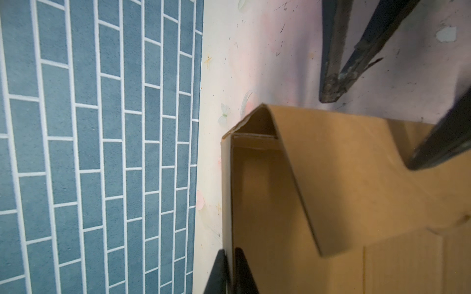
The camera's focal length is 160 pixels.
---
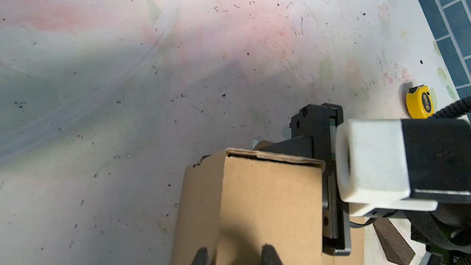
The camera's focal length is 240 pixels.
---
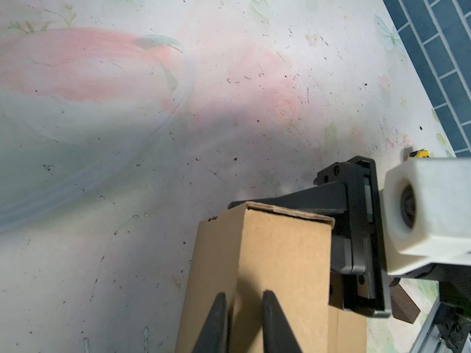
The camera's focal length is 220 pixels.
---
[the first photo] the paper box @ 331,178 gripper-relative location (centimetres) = right: 4, up: 5 and back: 0
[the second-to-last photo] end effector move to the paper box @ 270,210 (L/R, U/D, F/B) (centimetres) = right: 2, up: 1 and forward: 2
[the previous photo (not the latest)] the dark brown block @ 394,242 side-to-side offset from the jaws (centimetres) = right: 24
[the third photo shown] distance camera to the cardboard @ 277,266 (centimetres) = 11
